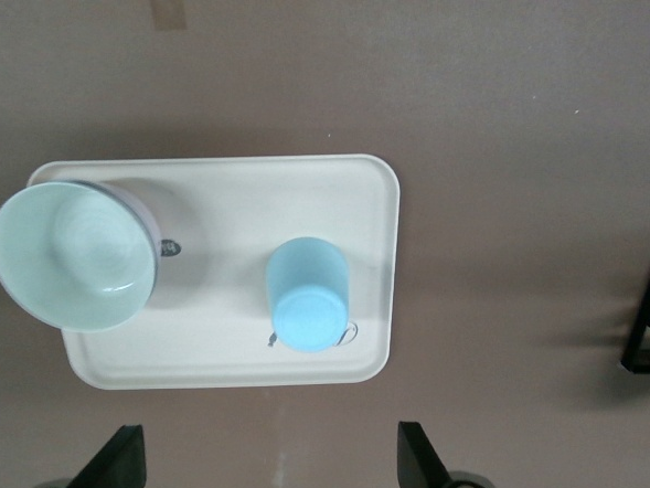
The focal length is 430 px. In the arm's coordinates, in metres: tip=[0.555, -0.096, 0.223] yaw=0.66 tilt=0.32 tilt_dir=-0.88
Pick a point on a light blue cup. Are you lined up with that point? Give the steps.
Light blue cup: at (308, 269)
Spot straight below the gripper: (284, 237)
Gap right in the picture ≈ 0.018 m
Gap up in the picture ≈ -0.008 m
Picture right, in the arm's axes = (cos(yaw), sin(yaw)) = (cos(0.66), sin(0.66)) = (0.790, 0.613)
Picture up, in the arm's axes = (-sin(yaw), cos(yaw)) = (-0.613, 0.790)
Move = gap right · picture right + gap up · picture up = 0.018 · (0.790, 0.613) + (-0.008) · (-0.613, 0.790) = (0.019, 0.005) m
Target = tip + move = (0.555, -0.096) + (0.019, 0.005) = (0.574, -0.091) m
Length of the move = √(0.019² + 0.005²) = 0.01965 m
Lined up (within 0.02 m)? 0.01965 < 0.02, so yes
